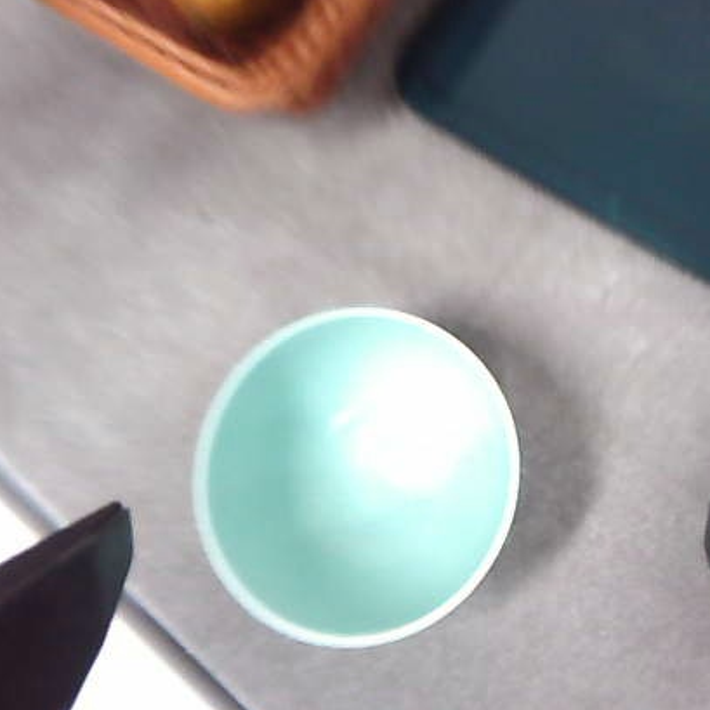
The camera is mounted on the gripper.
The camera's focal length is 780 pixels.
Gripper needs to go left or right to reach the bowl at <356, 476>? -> left
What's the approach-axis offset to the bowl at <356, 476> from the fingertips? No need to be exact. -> about 0.18 metres
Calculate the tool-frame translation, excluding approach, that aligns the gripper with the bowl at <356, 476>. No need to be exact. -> left: 0.03 metres; down: 0.10 metres
